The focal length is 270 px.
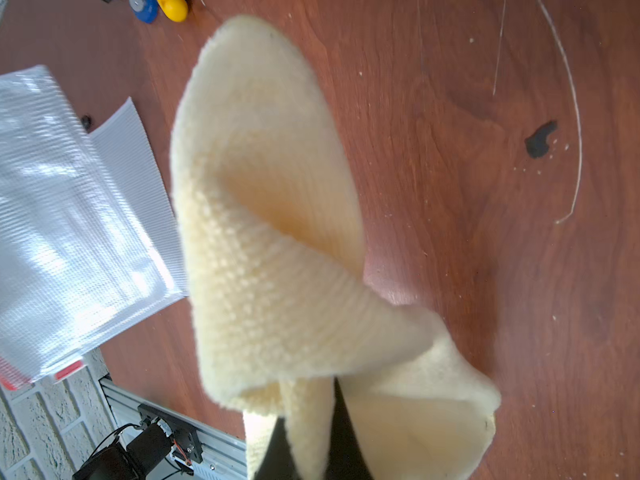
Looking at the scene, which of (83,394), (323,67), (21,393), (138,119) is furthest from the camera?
(83,394)

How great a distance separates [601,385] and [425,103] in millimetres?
198

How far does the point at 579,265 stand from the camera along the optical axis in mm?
157

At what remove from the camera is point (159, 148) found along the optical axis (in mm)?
323

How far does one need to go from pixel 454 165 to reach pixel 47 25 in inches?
22.58

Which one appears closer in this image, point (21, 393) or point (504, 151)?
point (504, 151)

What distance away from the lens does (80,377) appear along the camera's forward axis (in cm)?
68.0

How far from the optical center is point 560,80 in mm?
140

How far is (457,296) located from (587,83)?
133 millimetres

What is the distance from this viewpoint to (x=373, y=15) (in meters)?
0.175

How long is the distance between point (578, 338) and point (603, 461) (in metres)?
0.085

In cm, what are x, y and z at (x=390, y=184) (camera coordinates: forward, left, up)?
(19.9, -5.2, 3.9)

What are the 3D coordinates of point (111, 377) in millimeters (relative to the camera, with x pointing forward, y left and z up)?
(641, 494, -304)

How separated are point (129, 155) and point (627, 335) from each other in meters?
0.498

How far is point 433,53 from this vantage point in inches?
6.47

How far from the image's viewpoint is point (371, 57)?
18.3 cm

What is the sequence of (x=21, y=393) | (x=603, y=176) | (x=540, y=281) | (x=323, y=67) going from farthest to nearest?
(x=21, y=393), (x=323, y=67), (x=540, y=281), (x=603, y=176)

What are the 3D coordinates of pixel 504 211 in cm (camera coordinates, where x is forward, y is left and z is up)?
(16.8, -11.5, 1.7)

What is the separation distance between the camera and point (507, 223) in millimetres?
169

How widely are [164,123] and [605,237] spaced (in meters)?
0.391

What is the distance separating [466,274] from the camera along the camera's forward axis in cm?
18.9

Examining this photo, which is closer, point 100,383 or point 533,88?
point 533,88

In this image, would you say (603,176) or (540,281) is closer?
(603,176)
